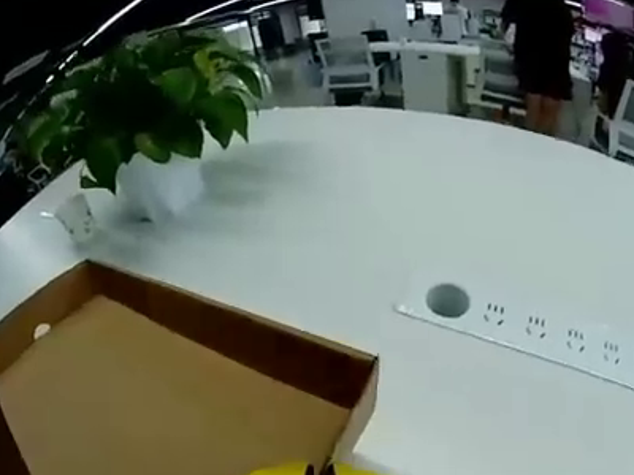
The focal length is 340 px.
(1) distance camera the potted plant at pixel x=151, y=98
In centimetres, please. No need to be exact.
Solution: Around 39cm.
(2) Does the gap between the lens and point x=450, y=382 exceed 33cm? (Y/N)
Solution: N
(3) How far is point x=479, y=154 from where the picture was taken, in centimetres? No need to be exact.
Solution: The camera is 54cm from point x=479, y=154.
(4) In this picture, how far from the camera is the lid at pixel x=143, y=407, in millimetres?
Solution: I'd say 161mm.
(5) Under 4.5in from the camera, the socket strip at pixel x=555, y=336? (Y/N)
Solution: N
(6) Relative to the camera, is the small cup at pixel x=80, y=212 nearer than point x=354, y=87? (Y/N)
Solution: Y
